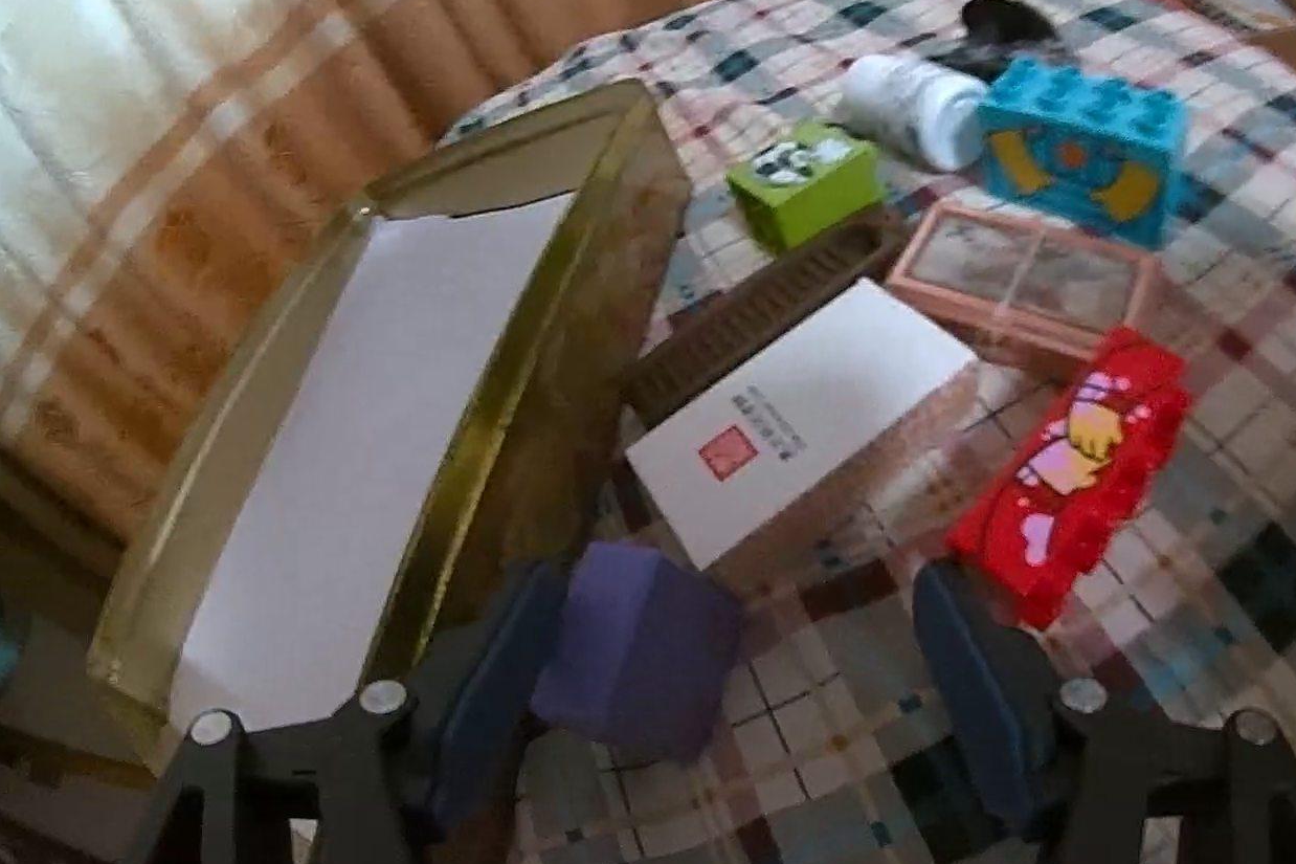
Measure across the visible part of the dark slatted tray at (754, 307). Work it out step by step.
Actual size ≈ 10.1 cm
Opposite edges: (622, 403), (894, 216)
Size in the image = √((894 − 622)² + (403 − 216)²) = 330 px
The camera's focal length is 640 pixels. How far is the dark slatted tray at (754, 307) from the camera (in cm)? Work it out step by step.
Distance from the camera = focal length × actual size ÷ size in the image = 640 × 10.1 ÷ 330 = 19.6 cm
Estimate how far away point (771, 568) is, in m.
0.144
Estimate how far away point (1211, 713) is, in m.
0.088
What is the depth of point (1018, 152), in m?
0.175
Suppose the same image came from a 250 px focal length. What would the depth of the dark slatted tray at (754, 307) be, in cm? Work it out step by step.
Distance from the camera = focal length × actual size ÷ size in the image = 250 × 10.1 ÷ 330 = 7.7 cm
